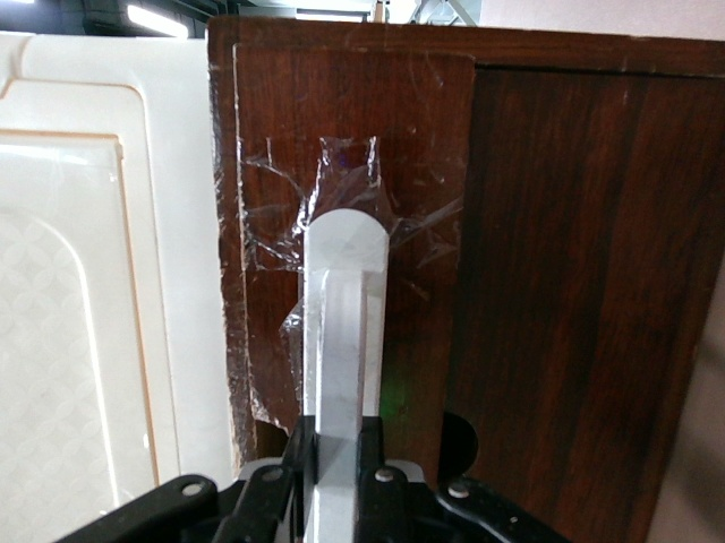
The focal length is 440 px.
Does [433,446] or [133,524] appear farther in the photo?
[433,446]

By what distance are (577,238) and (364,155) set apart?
95 mm

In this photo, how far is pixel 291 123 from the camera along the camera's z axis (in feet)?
0.50

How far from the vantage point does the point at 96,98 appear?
175 millimetres

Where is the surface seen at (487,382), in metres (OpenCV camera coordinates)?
(0.056, 0.048, 0.202)

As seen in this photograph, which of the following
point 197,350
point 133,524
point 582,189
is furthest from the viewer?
point 197,350

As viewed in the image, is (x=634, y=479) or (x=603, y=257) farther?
(x=634, y=479)

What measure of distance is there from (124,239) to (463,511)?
0.564 feet

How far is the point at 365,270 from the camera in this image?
153mm

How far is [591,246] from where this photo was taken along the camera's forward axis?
18.2 cm

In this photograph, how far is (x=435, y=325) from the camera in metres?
0.17

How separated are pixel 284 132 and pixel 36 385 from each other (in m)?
0.18

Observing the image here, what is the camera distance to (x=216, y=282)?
0.637 feet

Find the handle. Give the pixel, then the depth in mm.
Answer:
[343, 329], 135 mm

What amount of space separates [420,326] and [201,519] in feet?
0.33

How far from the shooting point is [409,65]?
147 millimetres

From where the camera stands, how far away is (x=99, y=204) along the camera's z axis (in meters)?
0.19

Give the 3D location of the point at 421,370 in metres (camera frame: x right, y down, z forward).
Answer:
(0.023, 0.038, 0.180)
